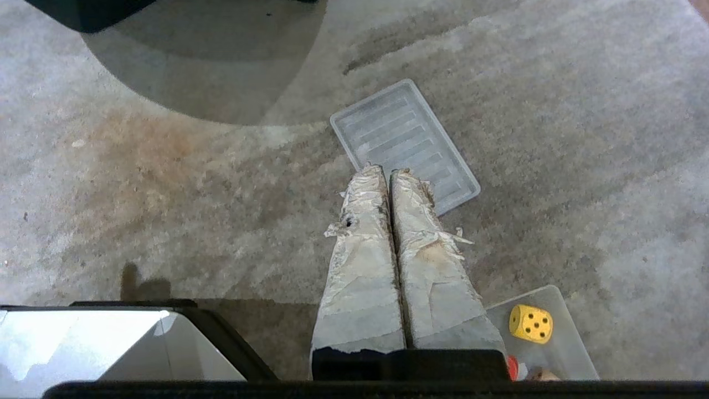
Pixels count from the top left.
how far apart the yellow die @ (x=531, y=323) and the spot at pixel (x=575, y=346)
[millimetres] Somewhere around 69 millimetres.
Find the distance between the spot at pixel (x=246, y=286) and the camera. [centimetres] Somewhere near 65 centimetres.
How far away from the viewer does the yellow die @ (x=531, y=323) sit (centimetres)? Somewhere near 55 centimetres.
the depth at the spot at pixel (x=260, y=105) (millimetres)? About 735 millimetres from the camera.
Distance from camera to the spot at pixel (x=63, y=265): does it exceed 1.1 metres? No.
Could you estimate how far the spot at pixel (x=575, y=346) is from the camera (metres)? It's 0.54 metres away.
